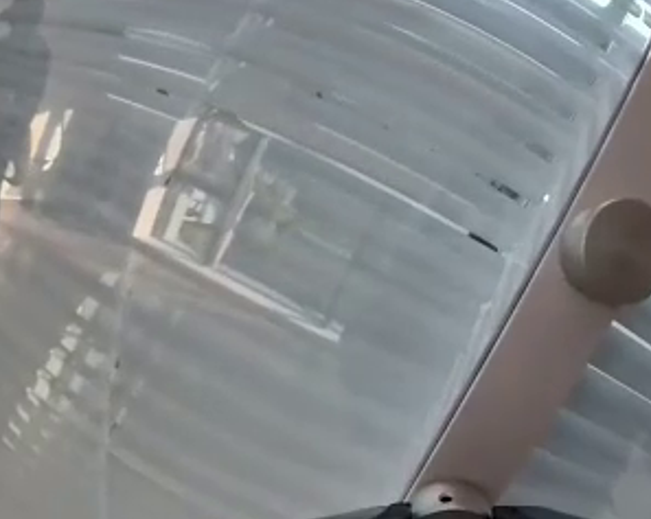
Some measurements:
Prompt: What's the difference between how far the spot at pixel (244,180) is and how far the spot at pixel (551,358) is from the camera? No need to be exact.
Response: 5 centimeters

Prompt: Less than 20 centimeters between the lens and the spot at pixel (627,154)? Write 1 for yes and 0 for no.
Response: 1

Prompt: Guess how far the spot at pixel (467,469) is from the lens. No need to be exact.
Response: 8 centimeters

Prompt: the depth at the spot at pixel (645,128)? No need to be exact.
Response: 6 centimeters

